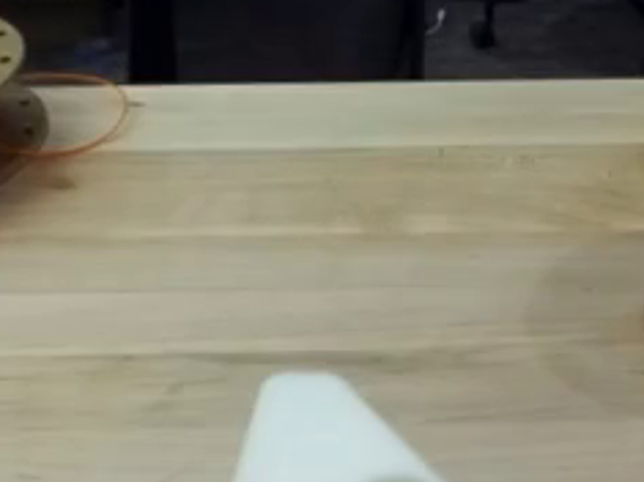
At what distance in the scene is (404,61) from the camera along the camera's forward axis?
3.786 feet

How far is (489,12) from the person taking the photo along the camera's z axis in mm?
2687

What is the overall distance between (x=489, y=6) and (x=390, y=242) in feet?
7.61

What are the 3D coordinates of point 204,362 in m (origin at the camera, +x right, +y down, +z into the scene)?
(-0.049, 0.053, 0.454)

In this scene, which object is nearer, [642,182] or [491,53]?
[642,182]

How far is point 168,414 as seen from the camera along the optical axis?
1.410 ft

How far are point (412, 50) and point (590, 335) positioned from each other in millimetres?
768

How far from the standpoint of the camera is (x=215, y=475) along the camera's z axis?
1.306 feet

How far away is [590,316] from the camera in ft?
1.46

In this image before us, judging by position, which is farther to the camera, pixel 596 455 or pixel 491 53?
pixel 491 53

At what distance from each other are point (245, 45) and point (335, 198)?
0.48m

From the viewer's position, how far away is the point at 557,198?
53.2cm

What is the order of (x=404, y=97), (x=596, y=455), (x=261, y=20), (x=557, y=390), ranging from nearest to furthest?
(x=596, y=455) → (x=557, y=390) → (x=404, y=97) → (x=261, y=20)

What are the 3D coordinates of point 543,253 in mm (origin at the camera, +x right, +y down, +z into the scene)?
(111, 6, 490)

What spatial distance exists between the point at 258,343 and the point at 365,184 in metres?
0.14

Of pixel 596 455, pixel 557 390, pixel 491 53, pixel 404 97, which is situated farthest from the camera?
pixel 491 53

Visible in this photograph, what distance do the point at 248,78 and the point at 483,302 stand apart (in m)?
0.60

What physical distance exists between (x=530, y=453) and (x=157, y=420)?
0.15 m

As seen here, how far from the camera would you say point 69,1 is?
109.29 inches

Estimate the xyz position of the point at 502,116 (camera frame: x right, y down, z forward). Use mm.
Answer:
(113, -78, 618)

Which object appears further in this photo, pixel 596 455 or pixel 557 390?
pixel 557 390

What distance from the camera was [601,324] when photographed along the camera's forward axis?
44.0 cm

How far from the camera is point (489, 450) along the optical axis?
38.7 cm
